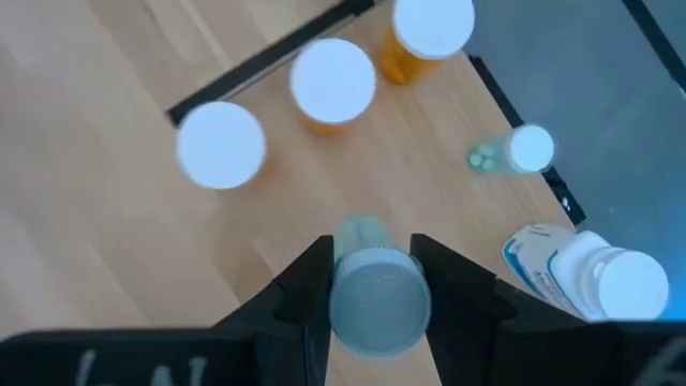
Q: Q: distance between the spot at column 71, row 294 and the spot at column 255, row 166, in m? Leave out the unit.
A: 0.344
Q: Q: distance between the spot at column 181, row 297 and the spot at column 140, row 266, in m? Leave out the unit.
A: 0.056
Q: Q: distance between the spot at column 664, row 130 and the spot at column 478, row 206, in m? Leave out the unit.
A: 1.455
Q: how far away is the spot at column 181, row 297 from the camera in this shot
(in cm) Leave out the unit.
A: 38.3
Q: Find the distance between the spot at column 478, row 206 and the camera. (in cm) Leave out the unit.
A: 25.6
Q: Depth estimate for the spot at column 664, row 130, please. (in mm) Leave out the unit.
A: 1234
